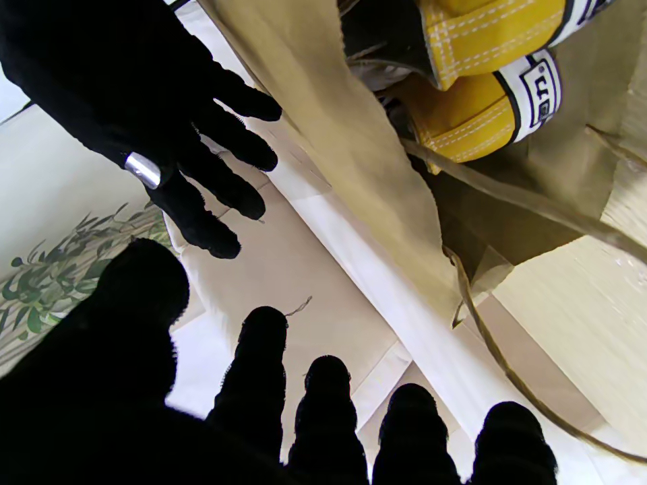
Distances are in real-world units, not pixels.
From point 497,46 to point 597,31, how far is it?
0.146 feet

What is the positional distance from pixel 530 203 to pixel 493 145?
0.211 ft

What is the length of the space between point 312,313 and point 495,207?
36.5cm

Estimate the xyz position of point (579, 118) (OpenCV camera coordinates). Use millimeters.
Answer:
(115, -56, 176)

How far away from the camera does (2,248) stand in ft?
2.50

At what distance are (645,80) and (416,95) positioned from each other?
91mm

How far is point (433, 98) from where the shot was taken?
0.642 feet

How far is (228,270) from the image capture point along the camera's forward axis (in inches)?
23.42

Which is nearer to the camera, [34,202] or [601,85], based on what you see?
[601,85]

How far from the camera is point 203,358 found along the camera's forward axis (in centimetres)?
54.8

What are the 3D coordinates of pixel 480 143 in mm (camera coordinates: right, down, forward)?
(80, -51, 197)

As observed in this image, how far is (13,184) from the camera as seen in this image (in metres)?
0.82

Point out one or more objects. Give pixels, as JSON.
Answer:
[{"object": "bag", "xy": [328, 135]}]

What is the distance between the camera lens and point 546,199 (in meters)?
0.23

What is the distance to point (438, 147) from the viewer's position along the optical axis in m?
0.20

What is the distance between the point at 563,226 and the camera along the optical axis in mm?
230

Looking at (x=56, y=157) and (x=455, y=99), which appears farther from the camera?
(x=56, y=157)
